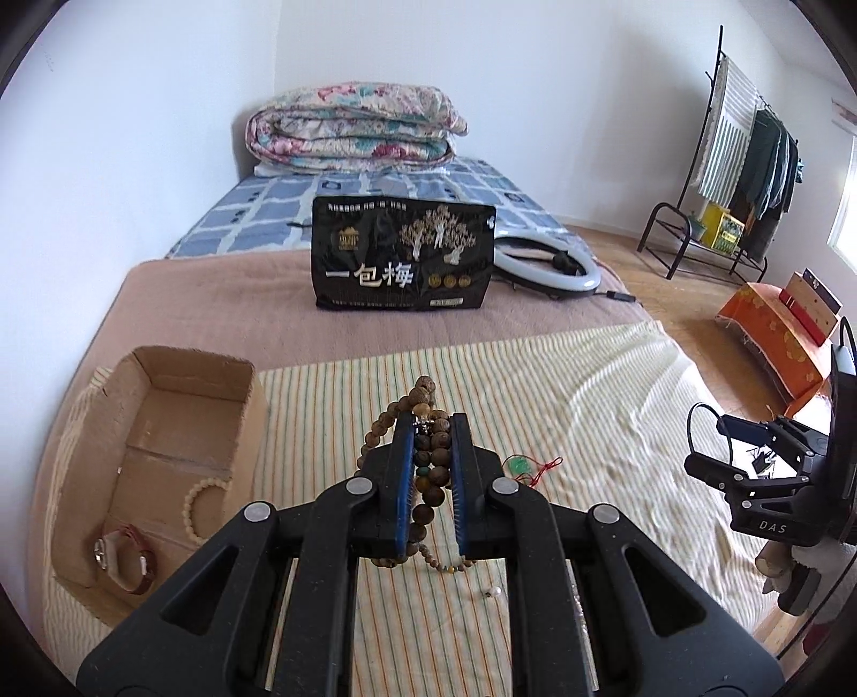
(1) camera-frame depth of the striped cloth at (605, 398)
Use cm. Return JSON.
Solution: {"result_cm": 36.5}
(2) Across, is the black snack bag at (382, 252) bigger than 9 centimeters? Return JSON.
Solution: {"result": true}
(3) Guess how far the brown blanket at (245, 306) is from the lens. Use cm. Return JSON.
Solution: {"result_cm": 41.3}
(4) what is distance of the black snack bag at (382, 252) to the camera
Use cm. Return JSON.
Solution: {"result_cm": 40.2}
